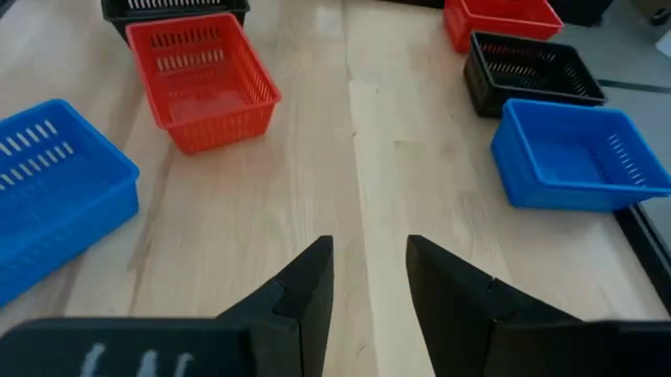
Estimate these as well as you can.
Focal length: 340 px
To tow the blue basket at x=577, y=160 toward the nearer side edge of the picture, do you pull it left?
No
Would someone who claims the blue basket at x=577, y=160 lies left of the image centre be mistaken?
Yes
Which side should I shove the red basket at x=213, y=93 from, right or left, so it slides out of the frame across the more distant side edge?
Left
